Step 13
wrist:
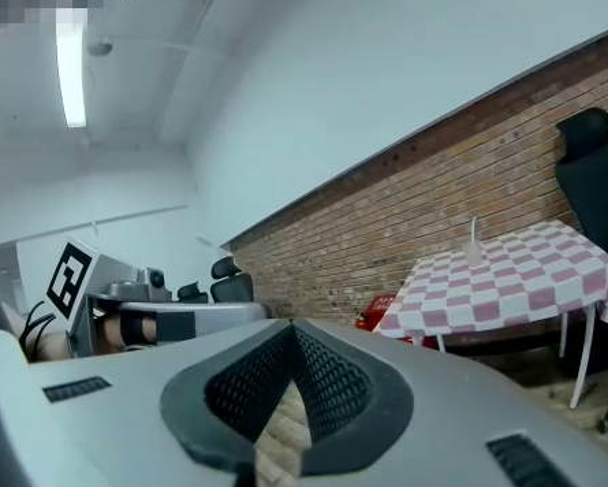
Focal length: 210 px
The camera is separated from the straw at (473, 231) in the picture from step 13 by 2.6 feet.
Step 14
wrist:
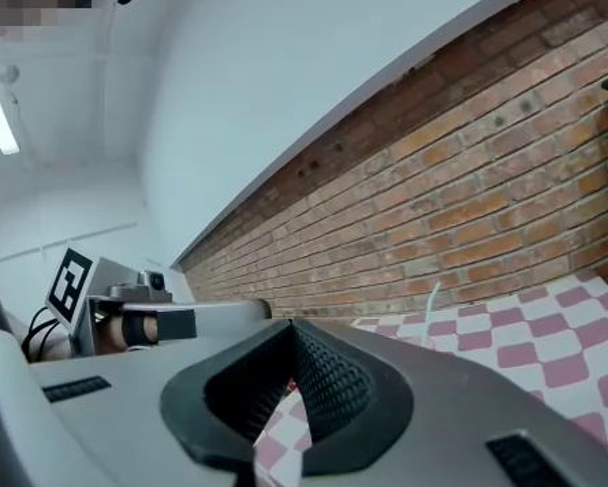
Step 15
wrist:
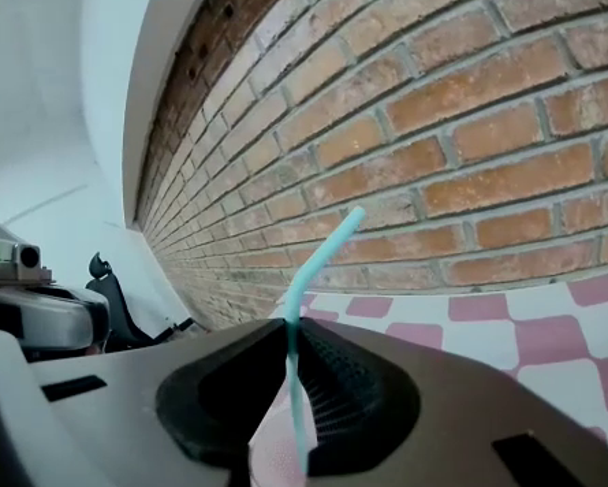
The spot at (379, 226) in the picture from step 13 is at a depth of 4.4 feet.
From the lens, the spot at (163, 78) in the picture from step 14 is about 3.7 feet away.
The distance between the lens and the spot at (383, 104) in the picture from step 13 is 3.1 feet.
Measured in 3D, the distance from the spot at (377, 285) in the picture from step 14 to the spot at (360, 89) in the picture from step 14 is 2.1 feet.
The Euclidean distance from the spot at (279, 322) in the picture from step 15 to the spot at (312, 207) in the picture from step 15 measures 1.0 feet.
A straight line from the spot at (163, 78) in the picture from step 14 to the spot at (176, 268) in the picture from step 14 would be 7.1 feet long.
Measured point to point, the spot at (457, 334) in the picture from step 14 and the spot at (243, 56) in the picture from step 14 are 3.8 feet apart.
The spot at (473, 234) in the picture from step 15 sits 0.8 feet from the camera.
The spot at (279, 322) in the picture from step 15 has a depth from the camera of 0.4 feet.
